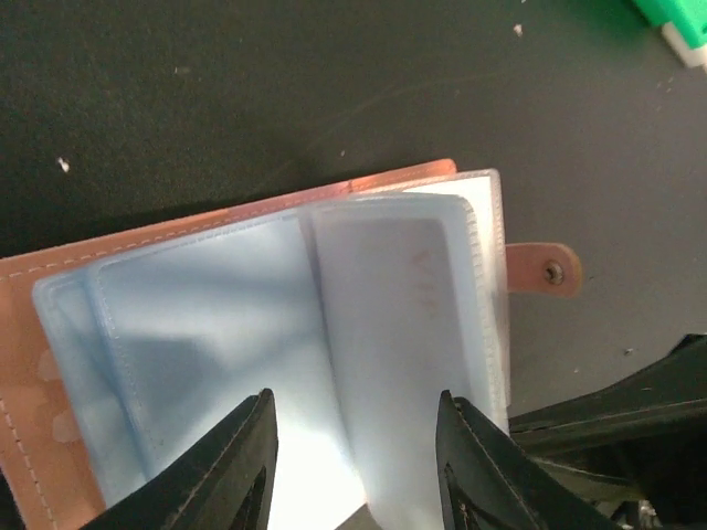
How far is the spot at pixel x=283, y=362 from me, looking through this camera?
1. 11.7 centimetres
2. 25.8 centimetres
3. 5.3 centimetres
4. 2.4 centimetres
1. 11.7 centimetres
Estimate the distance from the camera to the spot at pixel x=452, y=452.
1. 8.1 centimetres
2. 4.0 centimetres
1. 8.1 centimetres
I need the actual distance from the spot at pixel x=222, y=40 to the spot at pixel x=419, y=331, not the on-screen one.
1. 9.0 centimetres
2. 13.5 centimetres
1. 9.0 centimetres
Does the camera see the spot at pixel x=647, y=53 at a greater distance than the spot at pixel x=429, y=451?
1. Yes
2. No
1. Yes
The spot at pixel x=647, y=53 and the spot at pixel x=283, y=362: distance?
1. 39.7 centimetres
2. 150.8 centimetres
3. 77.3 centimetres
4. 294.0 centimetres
1. 39.7 centimetres
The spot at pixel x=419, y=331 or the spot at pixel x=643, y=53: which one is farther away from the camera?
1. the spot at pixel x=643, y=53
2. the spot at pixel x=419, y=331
1. the spot at pixel x=643, y=53
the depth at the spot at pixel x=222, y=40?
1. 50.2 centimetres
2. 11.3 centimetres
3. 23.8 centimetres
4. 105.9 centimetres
2. 11.3 centimetres
